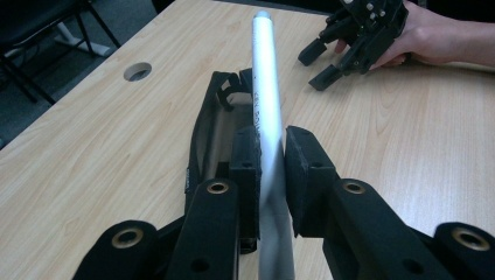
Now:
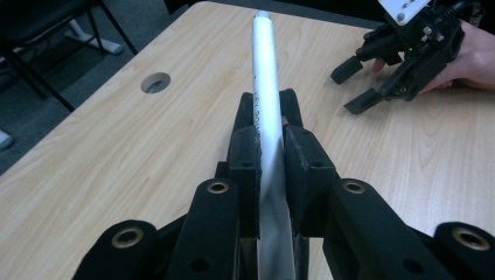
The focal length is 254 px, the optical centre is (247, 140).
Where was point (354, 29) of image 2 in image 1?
[322, 18]
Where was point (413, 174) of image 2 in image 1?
[370, 140]
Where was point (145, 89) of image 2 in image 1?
[128, 78]
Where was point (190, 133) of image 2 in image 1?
[169, 114]
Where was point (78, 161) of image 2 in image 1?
[64, 143]
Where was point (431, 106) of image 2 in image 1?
[389, 82]
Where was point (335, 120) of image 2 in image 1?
[302, 97]
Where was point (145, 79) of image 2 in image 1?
[128, 69]
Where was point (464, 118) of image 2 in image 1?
[417, 91]
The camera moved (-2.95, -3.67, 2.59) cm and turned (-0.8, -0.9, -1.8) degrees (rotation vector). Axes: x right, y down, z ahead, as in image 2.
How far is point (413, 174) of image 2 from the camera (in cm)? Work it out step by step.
In image 1: (370, 140)
Lens distortion: small
Corrected for the turn = (370, 140) rotated by (0.8, 0.9, 1.8) degrees = (375, 140)
Shift in x = 375 - 413 = -38 px
Pixels from centre = 375 - 247 = 128 px
Depth = (focal length × move right - pixels from centre × move ahead) / shift = (254 × (-2.95) - 128 × 2.59) / (-38) = (-749.3 - 331.52) / (-38) = -1080.82 / (-38) = 28.4 cm
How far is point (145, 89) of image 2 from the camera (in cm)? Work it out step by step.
In image 1: (128, 78)
Lens distortion: small
Corrected for the turn = (128, 78) rotated by (0.8, 0.9, 1.8) degrees = (134, 71)
Shift in y = 71 - 89 = -18 px
Pixels from centre = 71 - 140 = -69 px
Depth = (focal length × move down - pixels from centre × move ahead) / shift = (254 × (-3.67) - (-69) × 2.59) / (-18) = (-932.18 - (-178.71)) / (-18) = -753.47 / (-18) = 41.9 cm
